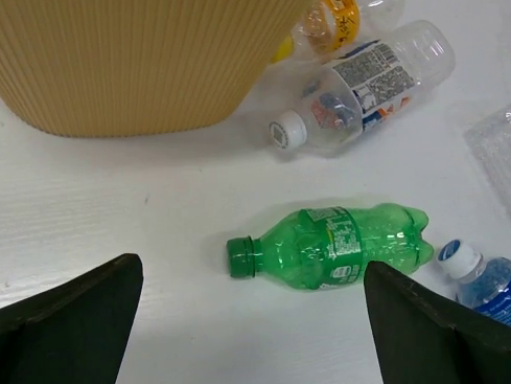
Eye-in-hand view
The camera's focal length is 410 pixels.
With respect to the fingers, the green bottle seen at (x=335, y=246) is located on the right.
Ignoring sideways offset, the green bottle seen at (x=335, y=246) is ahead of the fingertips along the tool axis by 9.1 centimeters.
